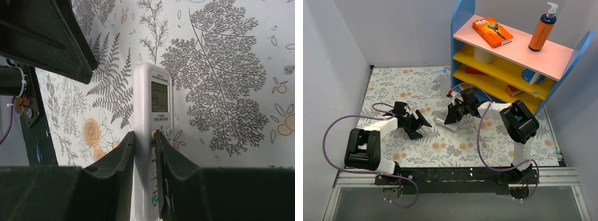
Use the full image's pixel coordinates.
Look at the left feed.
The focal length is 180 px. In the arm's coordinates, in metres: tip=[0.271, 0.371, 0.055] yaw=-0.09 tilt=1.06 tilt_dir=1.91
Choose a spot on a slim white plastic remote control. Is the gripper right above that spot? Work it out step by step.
Slim white plastic remote control: at (154, 96)
Where the gripper would land: (146, 135)
Gap right in the image ≈ 0.006 m
Gap up in the image ≈ 0.032 m
Image right, in the arm's axes = (cos(yaw), sin(yaw)) = (cos(-0.09), sin(-0.09)) = (0.996, -0.090)
Image up, in the arm's axes = (-sin(yaw), cos(yaw)) = (0.090, 0.996)
Move = gap right × image right + gap up × image up = 0.006 × (0.996, -0.090) + 0.032 × (0.090, 0.996) = (0.009, 0.031) m
Target = tip + move = (0.271, 0.371) + (0.009, 0.031) = (0.280, 0.402) m
Length of the move = √(0.009² + 0.031²) = 0.032 m
Lined up (within 0.02 m)? 0.032 ≥ 0.02, so no
